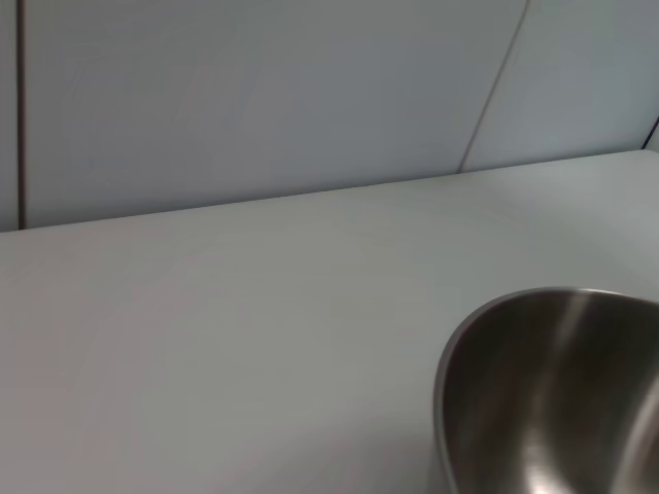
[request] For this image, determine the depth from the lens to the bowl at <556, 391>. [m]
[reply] 0.300 metres
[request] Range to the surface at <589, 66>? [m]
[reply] 0.645 metres
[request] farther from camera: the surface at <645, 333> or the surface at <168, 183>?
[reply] the surface at <168, 183>
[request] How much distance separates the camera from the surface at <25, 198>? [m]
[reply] 0.371 metres
